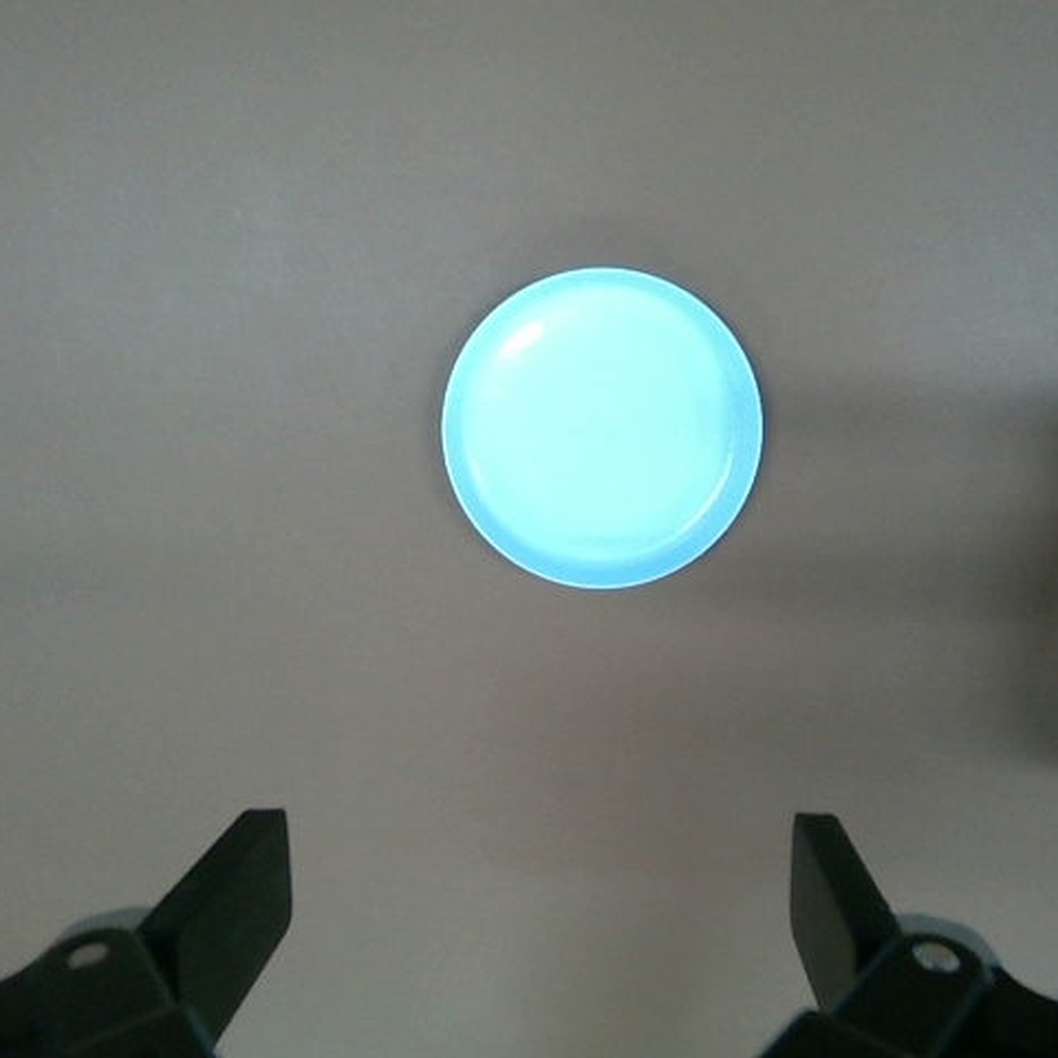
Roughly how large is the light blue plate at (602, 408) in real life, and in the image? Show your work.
True size ≈ 18.5 cm
Opposite edges: (602, 270), (602, 587)
Apparent size = 587 − 270 = 317 px
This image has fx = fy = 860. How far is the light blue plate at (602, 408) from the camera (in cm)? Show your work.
Depth = focal length × true size / apparent size = 860 × 18.5 / 317 = 50.2 cm
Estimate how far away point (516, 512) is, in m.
0.518
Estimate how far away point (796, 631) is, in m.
0.540
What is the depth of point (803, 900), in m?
0.146
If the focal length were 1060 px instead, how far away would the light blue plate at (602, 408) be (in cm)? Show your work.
Depth = focal length × true size / apparent size = 1060 × 18.5 / 317 = 61.9 cm
